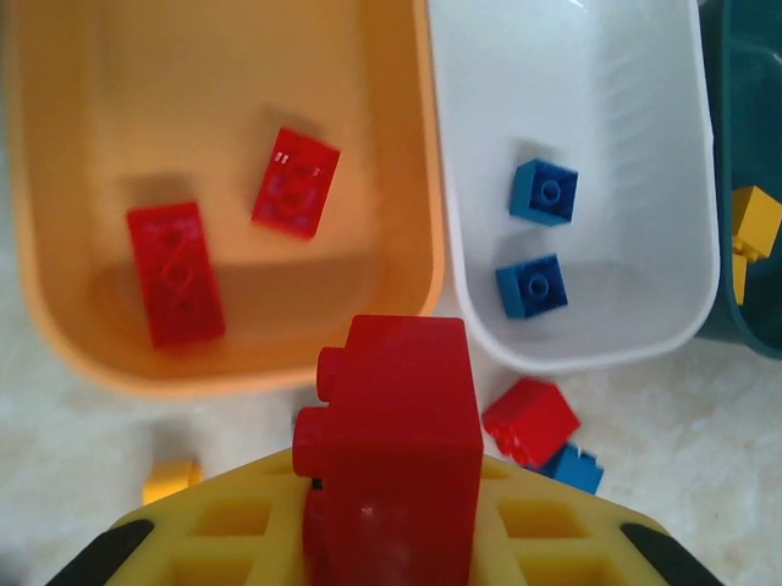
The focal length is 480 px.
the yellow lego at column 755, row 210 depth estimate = 32 cm
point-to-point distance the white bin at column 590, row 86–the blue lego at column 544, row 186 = 9 cm
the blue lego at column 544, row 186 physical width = 4 cm
